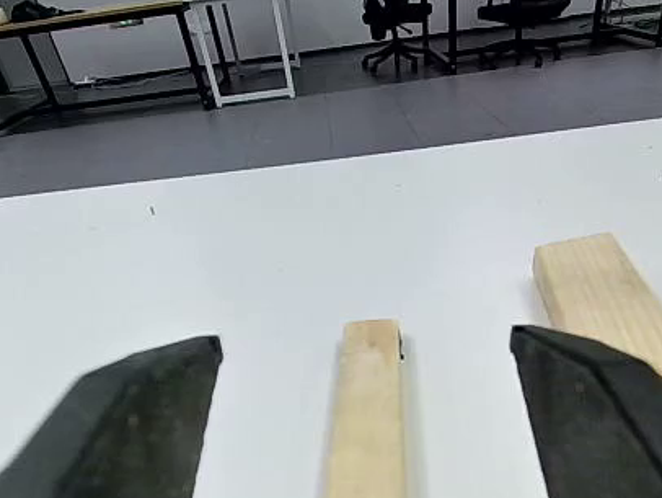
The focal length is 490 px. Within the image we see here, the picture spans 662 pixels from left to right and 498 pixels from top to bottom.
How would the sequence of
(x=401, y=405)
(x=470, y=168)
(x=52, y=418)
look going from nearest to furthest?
1. (x=52, y=418)
2. (x=401, y=405)
3. (x=470, y=168)

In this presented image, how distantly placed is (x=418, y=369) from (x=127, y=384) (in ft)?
0.613

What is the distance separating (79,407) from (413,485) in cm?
15.1

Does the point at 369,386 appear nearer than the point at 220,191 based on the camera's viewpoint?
Yes

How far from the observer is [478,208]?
37.4 centimetres

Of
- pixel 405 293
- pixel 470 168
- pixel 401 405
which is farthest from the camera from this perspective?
pixel 470 168

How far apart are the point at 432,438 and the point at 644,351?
9.5 cm

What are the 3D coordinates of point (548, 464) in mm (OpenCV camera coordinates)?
(37, 37, 80)

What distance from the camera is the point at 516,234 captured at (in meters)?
0.336

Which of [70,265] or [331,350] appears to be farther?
[70,265]

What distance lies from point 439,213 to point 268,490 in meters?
0.249

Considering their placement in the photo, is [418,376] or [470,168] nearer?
[418,376]

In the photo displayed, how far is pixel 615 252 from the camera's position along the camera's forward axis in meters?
0.265

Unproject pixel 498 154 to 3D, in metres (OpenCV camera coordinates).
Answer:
(0.144, -0.080, 0.446)

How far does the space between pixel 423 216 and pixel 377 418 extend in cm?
20.9

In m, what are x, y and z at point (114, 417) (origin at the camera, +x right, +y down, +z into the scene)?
(-0.028, 0.022, 0.061)

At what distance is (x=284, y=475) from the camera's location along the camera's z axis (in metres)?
0.189

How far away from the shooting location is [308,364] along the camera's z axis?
0.810ft

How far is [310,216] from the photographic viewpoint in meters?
0.395

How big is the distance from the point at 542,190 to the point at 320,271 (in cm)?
18.3

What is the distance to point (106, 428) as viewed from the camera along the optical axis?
2.34 inches

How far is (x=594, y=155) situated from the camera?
41.8 centimetres

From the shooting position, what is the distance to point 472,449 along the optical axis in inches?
7.44
